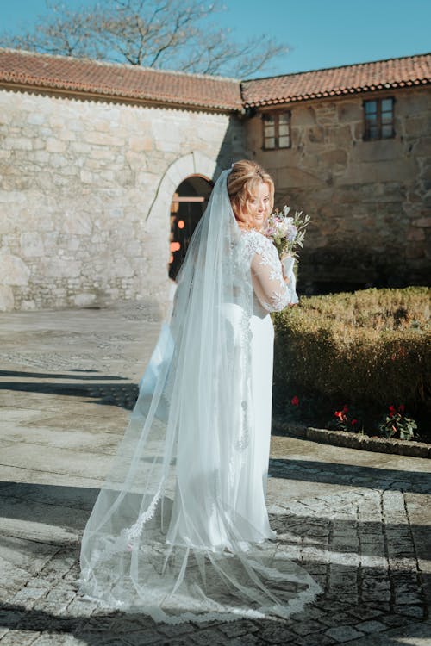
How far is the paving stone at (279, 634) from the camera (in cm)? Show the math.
Edge pixels: (257, 637), (297, 637)
Actual span ≈ 14.2 cm
Span in the image = 297 - 257 = 40 px
Focal length ≈ 760 px
Distance = focal length · actual span / span in the image = 760 · 14.2 / 40 = 269.8 cm
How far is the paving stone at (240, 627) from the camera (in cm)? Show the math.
Edge pixels: (221, 631), (256, 626)
Actual span ≈ 12.5 cm
Span in the image = √((256 - 221)² + (631 - 626)²) = 35 px
Distance = focal length · actual span / span in the image = 760 · 12.5 / 35 = 271.4 cm
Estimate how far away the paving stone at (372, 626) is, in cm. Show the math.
Edge pixels: (357, 628), (384, 624)
Actual span ≈ 9.6 cm
Span in the image = √((384 - 357)² + (628 - 624)²) = 27 px
Distance = focal length · actual span / span in the image = 760 · 9.6 / 27 = 270.2 cm
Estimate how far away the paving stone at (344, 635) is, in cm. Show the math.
Edge pixels: (325, 634), (363, 634)
Actual span ≈ 13.5 cm
Span in the image = 363 - 325 = 38 px
Distance = focal length · actual span / span in the image = 760 · 13.5 / 38 = 270.0 cm
